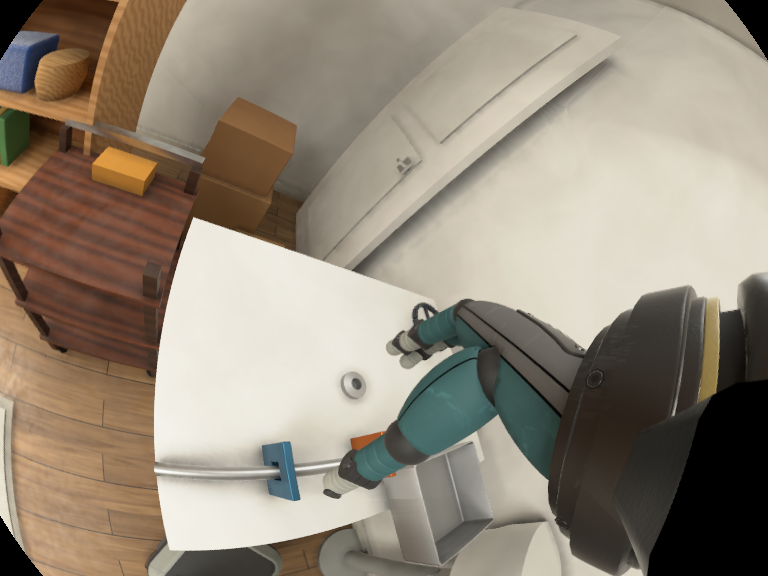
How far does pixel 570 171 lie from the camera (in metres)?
0.781

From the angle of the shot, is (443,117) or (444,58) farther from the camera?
(444,58)

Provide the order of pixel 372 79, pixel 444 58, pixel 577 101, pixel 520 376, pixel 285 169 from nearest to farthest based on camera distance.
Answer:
pixel 520 376, pixel 577 101, pixel 444 58, pixel 372 79, pixel 285 169

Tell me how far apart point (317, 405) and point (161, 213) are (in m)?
0.677

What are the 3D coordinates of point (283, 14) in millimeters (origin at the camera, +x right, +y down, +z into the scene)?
(-649, -1767, 1000)

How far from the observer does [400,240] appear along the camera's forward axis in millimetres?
1393

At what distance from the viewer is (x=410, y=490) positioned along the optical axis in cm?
37.8

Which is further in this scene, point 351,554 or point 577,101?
point 351,554

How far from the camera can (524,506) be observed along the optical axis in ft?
1.996

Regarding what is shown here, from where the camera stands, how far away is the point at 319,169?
2161 millimetres

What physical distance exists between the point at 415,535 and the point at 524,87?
1461 mm

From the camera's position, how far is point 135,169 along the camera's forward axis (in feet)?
1.578

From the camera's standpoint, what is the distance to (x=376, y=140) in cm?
150.1

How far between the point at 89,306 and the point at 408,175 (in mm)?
1400

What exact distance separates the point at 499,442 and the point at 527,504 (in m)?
0.265

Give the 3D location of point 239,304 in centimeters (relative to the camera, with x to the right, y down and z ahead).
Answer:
(-26.1, 3.0, 43.8)

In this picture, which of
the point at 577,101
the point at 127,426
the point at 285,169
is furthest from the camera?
the point at 285,169

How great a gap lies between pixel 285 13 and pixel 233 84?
0.630 metres

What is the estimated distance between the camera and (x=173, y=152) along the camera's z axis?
549 millimetres

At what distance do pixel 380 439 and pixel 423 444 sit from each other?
20 millimetres

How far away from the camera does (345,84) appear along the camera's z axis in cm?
157.0

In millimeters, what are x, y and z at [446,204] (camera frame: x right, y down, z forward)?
(297, -397, 1215)

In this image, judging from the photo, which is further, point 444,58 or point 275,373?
point 444,58
